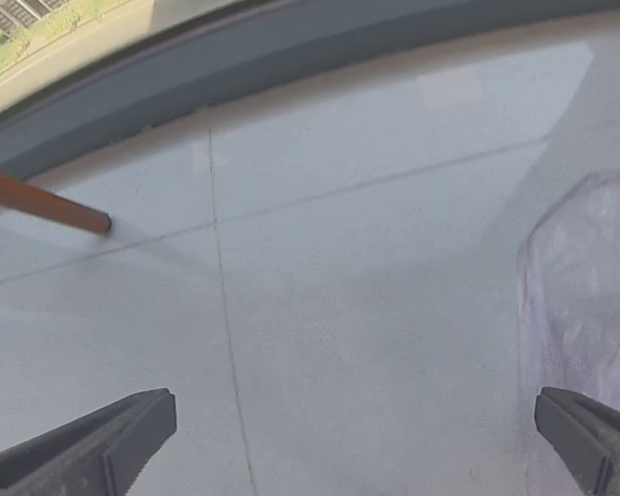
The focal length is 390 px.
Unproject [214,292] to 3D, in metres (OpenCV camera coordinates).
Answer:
(-0.091, 0.043, 0.370)

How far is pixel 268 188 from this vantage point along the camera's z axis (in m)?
0.376

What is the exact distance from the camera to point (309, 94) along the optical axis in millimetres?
385

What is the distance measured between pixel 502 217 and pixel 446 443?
0.642 ft

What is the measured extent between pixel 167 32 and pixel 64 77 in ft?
0.511

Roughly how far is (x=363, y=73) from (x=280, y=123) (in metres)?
0.100

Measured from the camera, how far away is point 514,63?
0.332 meters

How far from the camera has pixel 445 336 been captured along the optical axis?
0.308 metres

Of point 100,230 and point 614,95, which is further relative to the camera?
point 100,230

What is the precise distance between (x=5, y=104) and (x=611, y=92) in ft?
2.396

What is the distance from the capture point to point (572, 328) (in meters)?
0.275

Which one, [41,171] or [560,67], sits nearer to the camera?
[560,67]

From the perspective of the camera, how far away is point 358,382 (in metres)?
0.320

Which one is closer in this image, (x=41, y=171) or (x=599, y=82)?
(x=599, y=82)

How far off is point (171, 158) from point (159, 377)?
229 mm

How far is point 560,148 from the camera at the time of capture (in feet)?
1.008

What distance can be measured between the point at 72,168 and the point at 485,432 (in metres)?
0.535

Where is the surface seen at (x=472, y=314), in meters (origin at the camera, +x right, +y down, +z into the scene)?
(0.133, 0.056, 0.305)

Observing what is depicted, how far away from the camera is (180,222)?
39.6 centimetres

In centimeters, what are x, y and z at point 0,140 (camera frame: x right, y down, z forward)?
(-42.4, -13.5, 44.3)

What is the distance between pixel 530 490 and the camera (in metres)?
0.264
